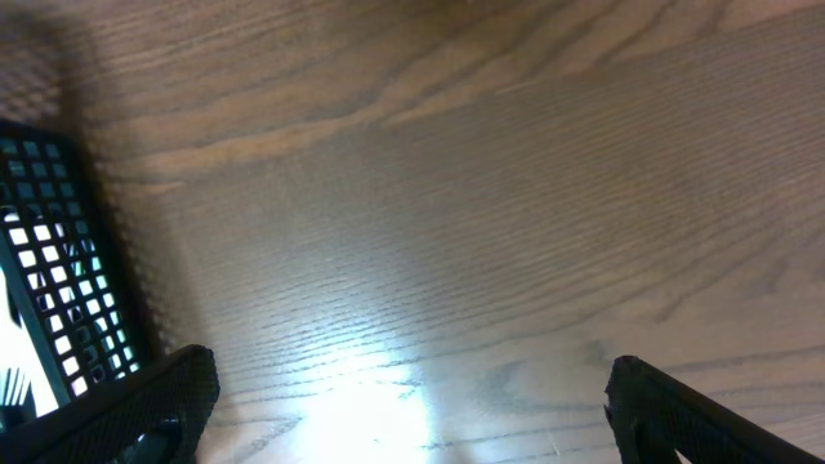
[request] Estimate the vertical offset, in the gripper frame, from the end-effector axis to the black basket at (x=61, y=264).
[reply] down by 4.4 cm
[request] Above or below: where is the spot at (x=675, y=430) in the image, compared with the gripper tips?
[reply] below
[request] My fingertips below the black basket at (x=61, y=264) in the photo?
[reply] yes
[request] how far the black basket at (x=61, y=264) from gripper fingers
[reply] 24.2 cm
